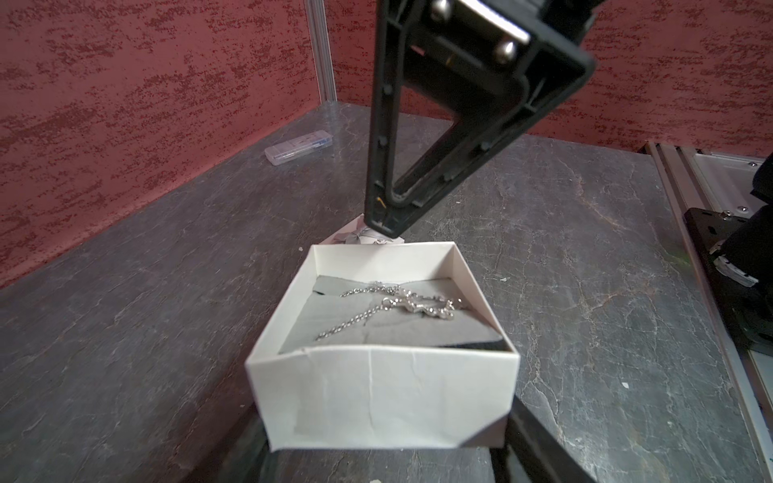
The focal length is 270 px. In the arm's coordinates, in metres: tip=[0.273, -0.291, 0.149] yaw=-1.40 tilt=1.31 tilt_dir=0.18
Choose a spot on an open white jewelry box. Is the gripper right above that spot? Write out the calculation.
Open white jewelry box: at (377, 397)
Where the gripper would land: (383, 393)
Gap right in the picture: about -0.002 m
Gap up in the picture: about -0.010 m
Picture right, in the arm's axes = (cos(yaw), sin(yaw)) = (cos(-1.40), sin(-1.40)) = (0.170, -0.985)
Picture up, in the arm's axes = (-sin(yaw), cos(yaw)) = (0.985, 0.170)
Move = gap right * picture right + gap up * picture up = -0.002 * (0.170, -0.985) + (-0.010) * (0.985, 0.170) = (-0.010, 0.000) m
Target = tip + move = (0.273, -0.291) + (-0.010, 0.000) = (0.263, -0.291) m
Length of the move = sqrt((-0.010)^2 + 0.000^2) = 0.010 m
Lined up (within 0.02 m)? 0.010 < 0.02, so yes
